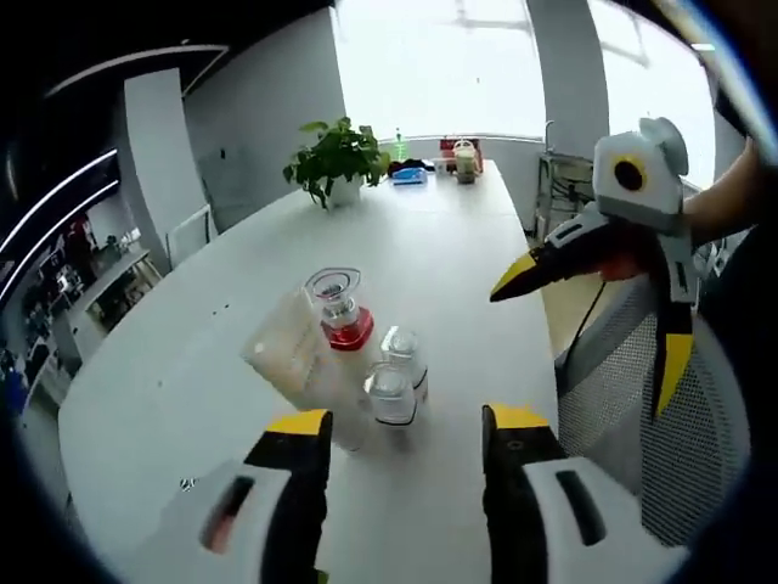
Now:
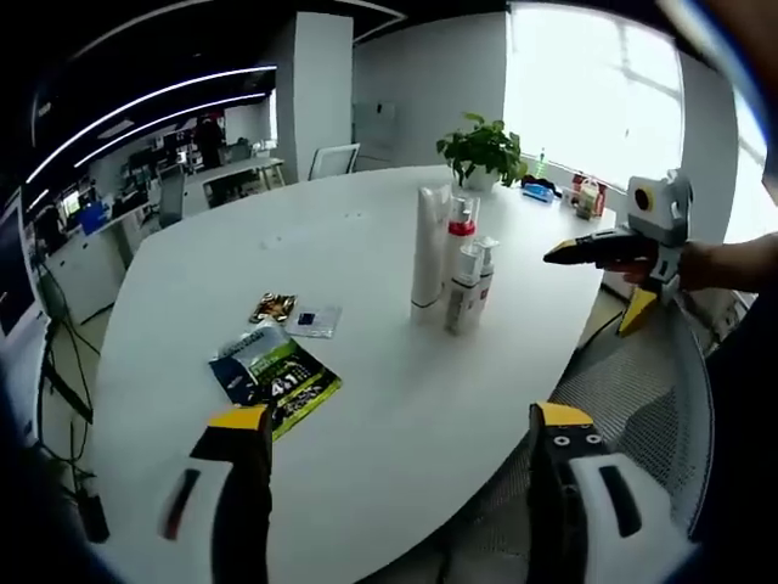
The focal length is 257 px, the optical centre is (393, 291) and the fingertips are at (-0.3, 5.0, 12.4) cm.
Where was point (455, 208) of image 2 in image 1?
[328, 314]
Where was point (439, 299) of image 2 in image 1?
[370, 435]
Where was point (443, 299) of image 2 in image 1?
[375, 434]
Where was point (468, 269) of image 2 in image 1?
[397, 409]
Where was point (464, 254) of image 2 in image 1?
[384, 400]
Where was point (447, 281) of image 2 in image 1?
[372, 422]
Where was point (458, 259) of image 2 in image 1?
[376, 403]
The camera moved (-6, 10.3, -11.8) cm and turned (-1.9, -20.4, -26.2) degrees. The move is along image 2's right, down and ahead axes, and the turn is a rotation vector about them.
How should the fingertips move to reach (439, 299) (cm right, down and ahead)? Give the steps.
Same point in image 1: (370, 435)
Lens distortion: significant, but it mostly cancels in the depth
Corrected for the turn = (370, 435) rotated by (1.9, 20.4, 26.2) degrees = (400, 419)
Disparity in y = 419 - 299 = 120 px
Pixels from centre = 419 - 291 = 128 px
Depth = (focal length * move down - pixels from centre * move ahead) / disparity = (257 * 10.3 - 128 * (-11.8)) / 120 = (2647.1 - (-1510.4)) / 120 = 4157.5 / 120 = 34.6 cm
Right of the camera = (x - centre x) * depth / focal length = (439 - 393) * 34.6 / 257 = 6.2 cm
Down from the camera = (y - centre y) * depth / focal length = (299 - 291) * 34.6 / 257 = 1.1 cm
Offset = (right, down, depth) - fingertips = (6.2, 1.1, 34.6) - (-0.3, 5.0, 12.4) = (6.5, -3.9, 22.2) cm
Would the fingertips close on that exact spot? no
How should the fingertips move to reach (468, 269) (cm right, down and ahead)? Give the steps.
Same point in image 1: (397, 409)
Lens distortion: small
Corrected for the turn = (397, 409) rotated by (1.9, 20.4, 26.2) degrees = (435, 413)
Disparity in y = 413 - 269 = 144 px
Pixels from centre = 413 - 291 = 122 px
Depth = (focal length * move down - pixels from centre * move ahead) / disparity = (257 * 10.3 - 122 * (-11.8)) / 144 = (2647.1 - (-1439.6)) / 144 = 4086.7 / 144 = 28.4 cm
Right of the camera ~ 8.6 cm
Down from the camera ~ -2.6 cm
Offset = (right, down, depth) - fingertips = (8.6, -2.6, 28.4) - (-0.3, 5.0, 12.4) = (8.9, -7.6, 16.0) cm
Would the fingertips close on that exact spot? no
